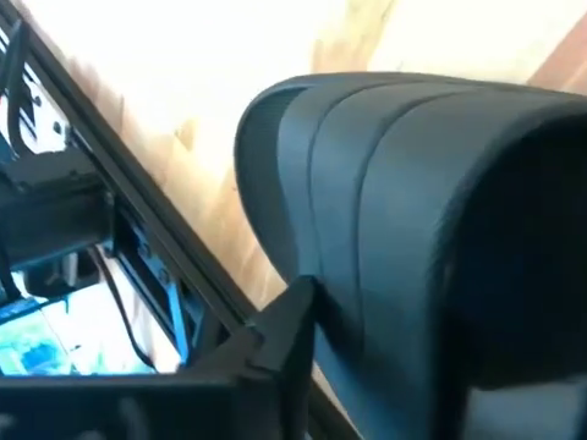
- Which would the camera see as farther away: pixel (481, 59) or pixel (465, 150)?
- pixel (481, 59)
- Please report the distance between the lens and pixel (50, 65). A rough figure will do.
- 296 mm
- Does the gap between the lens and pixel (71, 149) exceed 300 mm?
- no
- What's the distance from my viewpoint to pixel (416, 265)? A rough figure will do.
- 64 mm
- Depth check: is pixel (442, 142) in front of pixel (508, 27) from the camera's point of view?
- yes
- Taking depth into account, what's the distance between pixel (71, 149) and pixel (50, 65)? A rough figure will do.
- 85 mm
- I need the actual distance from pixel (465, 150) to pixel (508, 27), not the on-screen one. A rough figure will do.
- 66 mm
